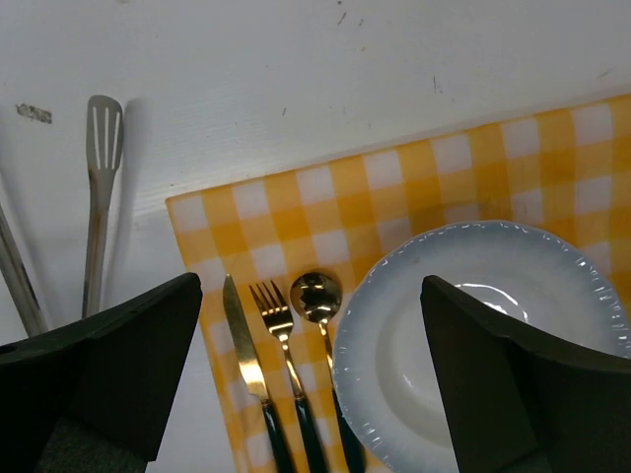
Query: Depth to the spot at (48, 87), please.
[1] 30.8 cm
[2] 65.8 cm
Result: 1
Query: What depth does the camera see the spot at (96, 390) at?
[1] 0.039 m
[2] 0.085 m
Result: 2
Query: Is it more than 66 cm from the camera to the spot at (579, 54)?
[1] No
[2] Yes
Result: 1
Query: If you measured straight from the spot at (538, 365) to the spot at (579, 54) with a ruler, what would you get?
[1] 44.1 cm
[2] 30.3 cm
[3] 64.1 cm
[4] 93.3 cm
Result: 2
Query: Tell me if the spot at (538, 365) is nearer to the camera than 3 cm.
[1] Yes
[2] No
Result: 2
